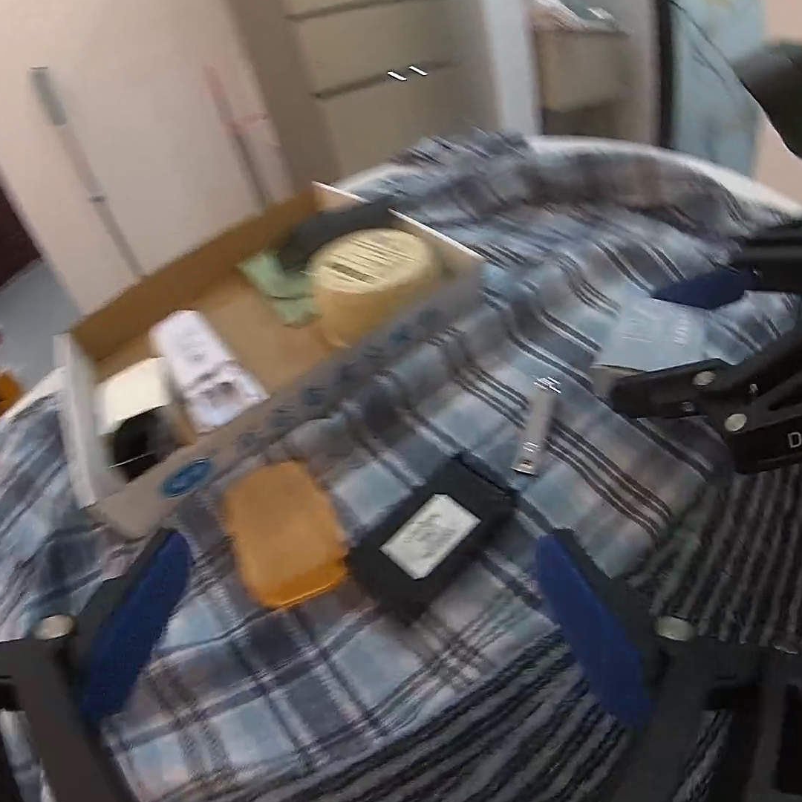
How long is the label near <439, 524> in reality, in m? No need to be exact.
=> 0.03 m.
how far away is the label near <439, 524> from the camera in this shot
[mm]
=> 166 mm.
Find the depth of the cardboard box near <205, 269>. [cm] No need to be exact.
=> 33 cm.
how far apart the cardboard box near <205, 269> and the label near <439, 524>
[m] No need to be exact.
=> 0.27 m.
